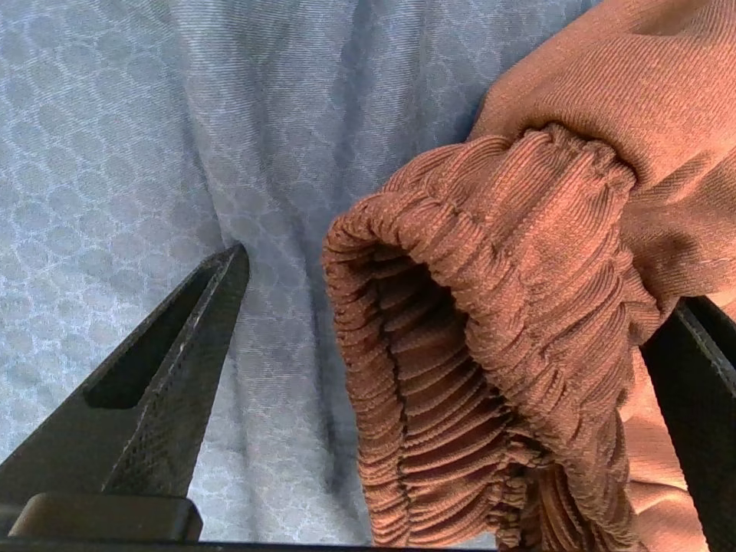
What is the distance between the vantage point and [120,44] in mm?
109

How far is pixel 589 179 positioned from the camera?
0.089 meters

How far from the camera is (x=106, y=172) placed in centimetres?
11.4

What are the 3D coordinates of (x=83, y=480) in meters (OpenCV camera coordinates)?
(-0.038, 0.027, 0.067)

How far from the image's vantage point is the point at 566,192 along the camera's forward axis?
0.086 metres

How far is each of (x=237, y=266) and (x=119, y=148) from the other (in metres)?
0.036

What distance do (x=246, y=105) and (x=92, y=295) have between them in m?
0.057

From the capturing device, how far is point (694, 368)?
3.52 inches

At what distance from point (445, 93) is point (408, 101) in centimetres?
1.3

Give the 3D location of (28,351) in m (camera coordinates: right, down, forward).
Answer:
(-0.079, 0.018, 0.119)

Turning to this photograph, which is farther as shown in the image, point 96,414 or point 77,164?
point 77,164

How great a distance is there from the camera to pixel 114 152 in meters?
0.114

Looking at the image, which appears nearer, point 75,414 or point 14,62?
point 75,414

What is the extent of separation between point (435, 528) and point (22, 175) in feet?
0.395

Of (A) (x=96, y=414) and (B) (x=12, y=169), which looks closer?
(A) (x=96, y=414)

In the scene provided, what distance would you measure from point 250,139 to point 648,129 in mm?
83

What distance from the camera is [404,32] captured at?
4.78 inches

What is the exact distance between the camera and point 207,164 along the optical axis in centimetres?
11.6

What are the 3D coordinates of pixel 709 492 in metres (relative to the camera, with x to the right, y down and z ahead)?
(0.062, 0.039, 0.084)

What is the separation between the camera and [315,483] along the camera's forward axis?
0.136m
